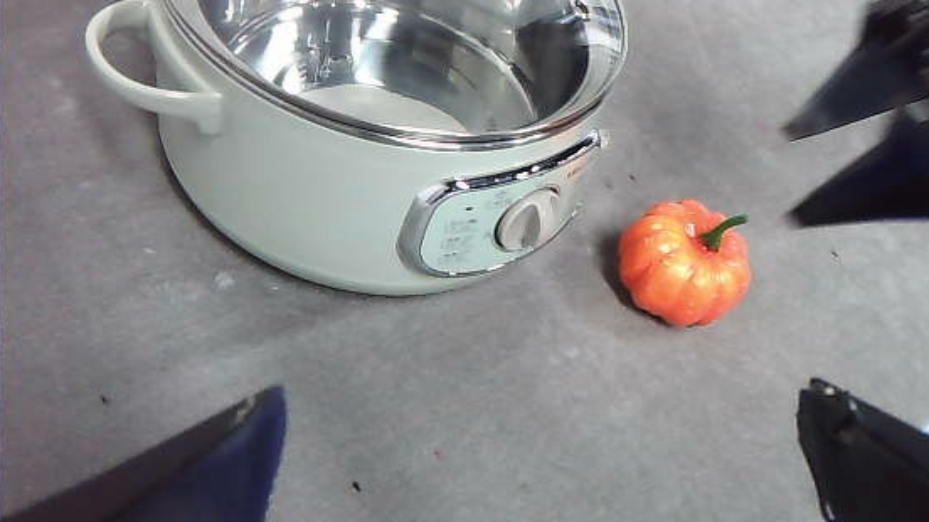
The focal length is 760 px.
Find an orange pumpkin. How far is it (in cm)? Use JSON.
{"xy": [685, 268], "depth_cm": 46.2}
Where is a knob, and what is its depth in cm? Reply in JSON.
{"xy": [527, 223], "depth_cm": 40.9}
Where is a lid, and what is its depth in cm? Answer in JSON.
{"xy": [419, 37], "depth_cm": 49.0}
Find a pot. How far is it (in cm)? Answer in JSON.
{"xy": [389, 49], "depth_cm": 49.8}
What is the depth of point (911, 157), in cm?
31.6
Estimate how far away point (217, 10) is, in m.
0.393
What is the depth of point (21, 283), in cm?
39.1
